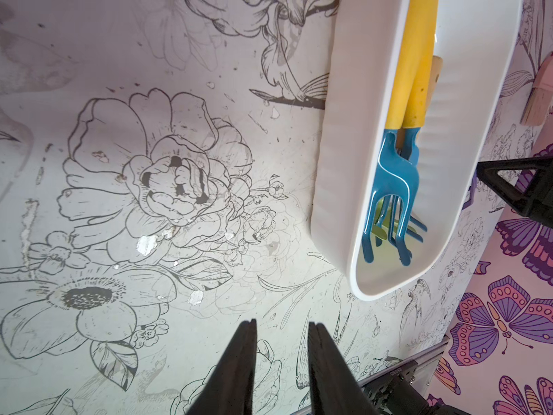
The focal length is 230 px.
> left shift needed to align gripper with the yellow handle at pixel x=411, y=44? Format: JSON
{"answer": false}
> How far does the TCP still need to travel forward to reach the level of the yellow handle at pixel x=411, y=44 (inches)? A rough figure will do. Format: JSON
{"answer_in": 5}
